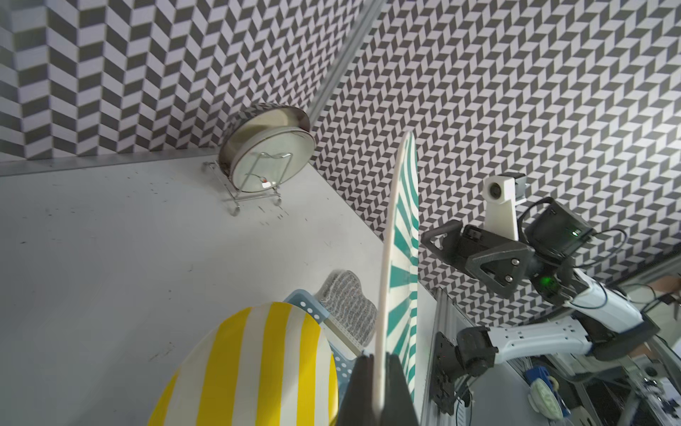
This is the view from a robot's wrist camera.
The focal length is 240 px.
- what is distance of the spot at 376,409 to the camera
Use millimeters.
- 65 millimeters
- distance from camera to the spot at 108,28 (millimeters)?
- 288 millimeters
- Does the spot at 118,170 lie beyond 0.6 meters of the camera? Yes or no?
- no
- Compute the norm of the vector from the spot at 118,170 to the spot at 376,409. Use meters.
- 0.540 meters
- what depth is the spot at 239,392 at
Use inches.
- 9.6 inches
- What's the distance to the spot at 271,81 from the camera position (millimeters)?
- 537 millimeters
